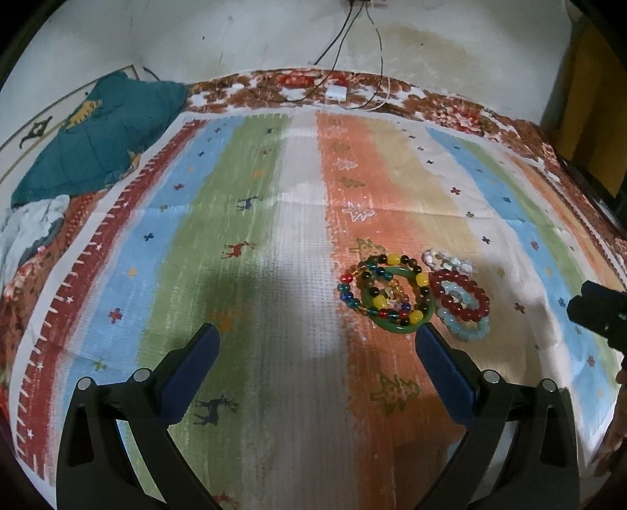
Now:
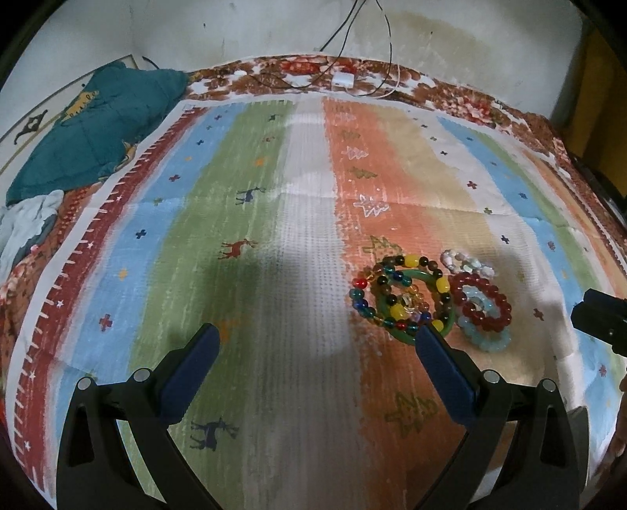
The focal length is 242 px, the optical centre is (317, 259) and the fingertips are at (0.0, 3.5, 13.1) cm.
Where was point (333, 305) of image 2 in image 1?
[323, 298]
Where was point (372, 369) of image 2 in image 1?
[358, 352]
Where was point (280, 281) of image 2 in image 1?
[276, 278]
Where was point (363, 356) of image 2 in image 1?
[349, 340]
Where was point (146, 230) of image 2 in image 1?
[154, 233]
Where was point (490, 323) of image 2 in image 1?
[468, 313]
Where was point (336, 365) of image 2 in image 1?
[325, 348]
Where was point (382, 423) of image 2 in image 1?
[368, 402]
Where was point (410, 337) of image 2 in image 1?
[393, 325]
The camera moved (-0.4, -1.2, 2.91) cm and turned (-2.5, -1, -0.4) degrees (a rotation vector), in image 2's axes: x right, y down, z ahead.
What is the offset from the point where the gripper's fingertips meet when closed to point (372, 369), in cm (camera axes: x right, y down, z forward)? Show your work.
Match in image 1: (358, 352)
Lens distortion: too large to triangulate
Depth ≈ 16.3 cm
Right of the camera ≈ 4.1 cm
Down from the camera ≈ 8.2 cm
Offset = (right, down, depth) - fingertips = (4.1, 8.2, 16.3) - (0.0, 3.5, 13.1) = (4.1, 4.7, 3.2) cm
If I closed now, would that point be between the fingertips? no
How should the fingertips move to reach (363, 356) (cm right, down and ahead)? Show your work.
Match in image 1: (349, 340)
Lens distortion: too large to triangulate
Depth ≈ 16.9 cm
Right of the camera ≈ 3.4 cm
Down from the camera ≈ 7.3 cm
Offset = (right, down, depth) - fingertips = (3.4, 7.3, 16.9) - (0.0, 3.5, 13.1) = (3.4, 3.8, 3.8) cm
If I closed now, would that point be between the fingertips? no
